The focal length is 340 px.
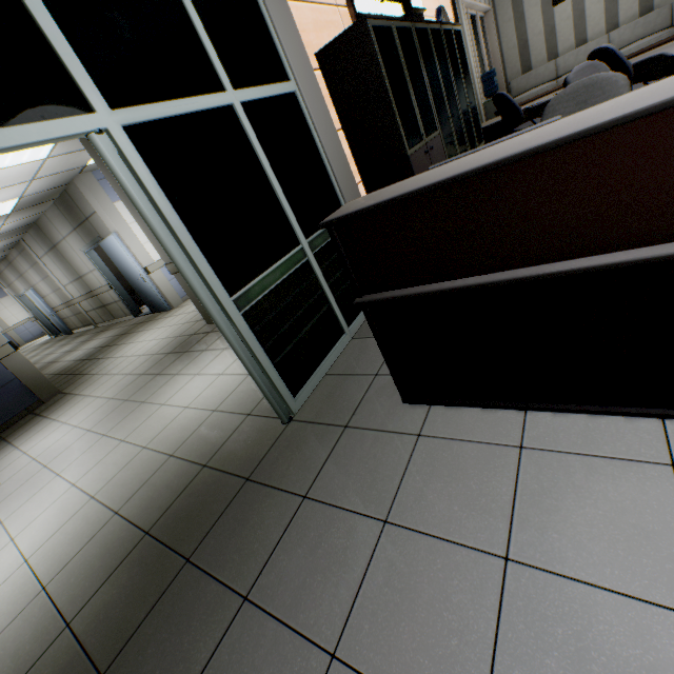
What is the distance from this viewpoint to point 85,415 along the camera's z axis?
4.48 meters

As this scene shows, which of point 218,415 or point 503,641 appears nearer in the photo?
point 503,641

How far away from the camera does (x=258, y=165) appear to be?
7.94ft

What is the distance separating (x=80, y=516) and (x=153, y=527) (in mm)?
922

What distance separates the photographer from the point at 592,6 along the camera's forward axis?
8883mm

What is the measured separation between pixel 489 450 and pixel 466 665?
2.65 ft

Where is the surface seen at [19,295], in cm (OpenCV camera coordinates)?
(-1303, -171, 1383)

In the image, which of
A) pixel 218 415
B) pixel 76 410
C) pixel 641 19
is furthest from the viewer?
pixel 641 19

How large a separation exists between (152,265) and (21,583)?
279 inches

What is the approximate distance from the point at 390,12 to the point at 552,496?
525 cm

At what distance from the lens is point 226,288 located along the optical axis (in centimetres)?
214

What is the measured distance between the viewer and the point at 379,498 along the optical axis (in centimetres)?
163

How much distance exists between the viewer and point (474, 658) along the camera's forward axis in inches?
41.0

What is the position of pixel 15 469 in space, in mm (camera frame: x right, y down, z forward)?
(-3768, 1548, 3947)

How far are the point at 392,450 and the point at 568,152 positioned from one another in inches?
59.0

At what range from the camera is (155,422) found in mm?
3398

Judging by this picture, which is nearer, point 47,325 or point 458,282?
point 458,282

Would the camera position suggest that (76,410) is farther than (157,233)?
Yes

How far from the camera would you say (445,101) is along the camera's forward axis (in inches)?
160

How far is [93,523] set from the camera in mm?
2432

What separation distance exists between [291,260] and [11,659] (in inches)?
109

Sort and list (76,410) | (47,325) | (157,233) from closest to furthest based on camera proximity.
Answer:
1. (157,233)
2. (76,410)
3. (47,325)

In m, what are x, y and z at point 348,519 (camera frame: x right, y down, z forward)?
(0.05, 0.87, 1.61)
